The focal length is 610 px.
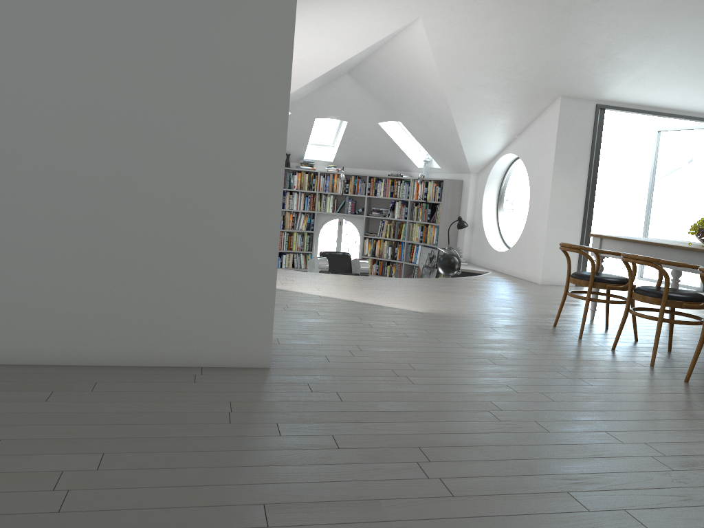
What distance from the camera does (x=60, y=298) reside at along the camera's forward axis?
3.06 meters

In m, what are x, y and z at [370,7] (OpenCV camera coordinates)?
(0.19, -2.42, 6.17)

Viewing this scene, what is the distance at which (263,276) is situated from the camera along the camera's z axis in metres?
3.28

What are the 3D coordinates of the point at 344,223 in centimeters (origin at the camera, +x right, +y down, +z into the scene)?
(-48, -132, 3679)

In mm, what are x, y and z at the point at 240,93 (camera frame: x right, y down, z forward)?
(-579, -787, 3159)

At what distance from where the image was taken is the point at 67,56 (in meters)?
2.95

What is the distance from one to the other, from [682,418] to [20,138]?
3550 mm

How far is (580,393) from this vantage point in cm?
334

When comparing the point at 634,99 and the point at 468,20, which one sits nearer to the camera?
the point at 468,20

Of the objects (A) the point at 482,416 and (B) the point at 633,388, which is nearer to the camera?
(A) the point at 482,416

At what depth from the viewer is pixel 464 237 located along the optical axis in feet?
33.3

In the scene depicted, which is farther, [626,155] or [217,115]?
[626,155]

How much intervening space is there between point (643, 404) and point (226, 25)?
116 inches

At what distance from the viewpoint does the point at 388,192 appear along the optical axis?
37.3 ft

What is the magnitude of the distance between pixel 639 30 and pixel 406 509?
6351mm

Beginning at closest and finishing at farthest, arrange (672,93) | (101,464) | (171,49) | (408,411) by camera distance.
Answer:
(101,464)
(408,411)
(171,49)
(672,93)

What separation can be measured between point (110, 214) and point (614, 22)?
5.69m

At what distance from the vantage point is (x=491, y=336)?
4602 millimetres

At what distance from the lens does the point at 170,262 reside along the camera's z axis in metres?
3.16

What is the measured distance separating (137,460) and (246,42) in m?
2.07

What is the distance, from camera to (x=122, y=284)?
10.2ft

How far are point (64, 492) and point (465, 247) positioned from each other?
8761 mm

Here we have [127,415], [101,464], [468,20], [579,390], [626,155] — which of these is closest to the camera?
[101,464]
